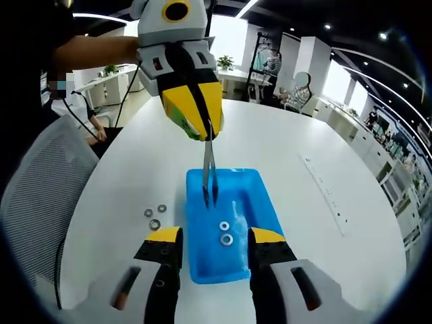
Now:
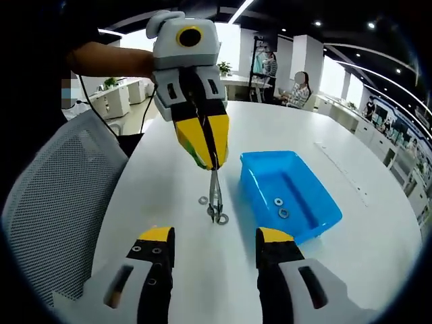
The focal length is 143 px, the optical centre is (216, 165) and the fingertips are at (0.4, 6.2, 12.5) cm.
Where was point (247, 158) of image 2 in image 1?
[193, 175]
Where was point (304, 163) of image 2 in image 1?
[263, 184]
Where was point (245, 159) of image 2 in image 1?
[189, 178]
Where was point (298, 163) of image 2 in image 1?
[258, 183]
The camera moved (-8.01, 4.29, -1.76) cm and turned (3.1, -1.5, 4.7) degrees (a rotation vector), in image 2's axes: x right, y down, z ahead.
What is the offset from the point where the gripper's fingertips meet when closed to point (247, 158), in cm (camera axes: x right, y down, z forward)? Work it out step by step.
Same point in image 1: (193, 175)
Lens distortion: small
Corrected for the turn = (193, 175) rotated by (-3.1, 1.5, -4.7) degrees = (198, 184)
Parallax in x = 198 - 247 = -49 px
Pixels from centre = 198 - 216 = -18 px
Depth = (focal length × move right - pixels from centre × move ahead) / parallax = (143 × (-8.01) - (-18) × (-1.76)) / (-49) = (-1145.43 - 31.68) / (-49) = -1177.11 / (-49) = 24.0 cm
Right of the camera = (x - centre x) × depth / focal length = (247 - 216) × 24.0 / 143 = 5.2 cm
Down from the camera = (y - centre y) × depth / focal length = (158 - 165) × 24.0 / 143 = -1.2 cm
Offset = (right, down, depth) - fingertips = (5.2, -1.2, 24.0) - (0.4, 6.2, 12.5) = (4.8, -7.4, 11.5) cm
Would closing now pinch that exact spot? no
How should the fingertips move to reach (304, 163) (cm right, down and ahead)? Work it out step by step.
Same point in image 1: (263, 184)
Lens distortion: too large to triangulate
Estimated depth ≈ 23.1 cm
Right of the camera ≈ 16.2 cm
Down from the camera ≈ -0.2 cm
Offset = (right, down, depth) - fingertips = (16.2, -0.2, 23.1) - (0.4, 6.2, 12.5) = (15.8, -6.4, 10.6) cm
Would closing now pinch that exact spot? no
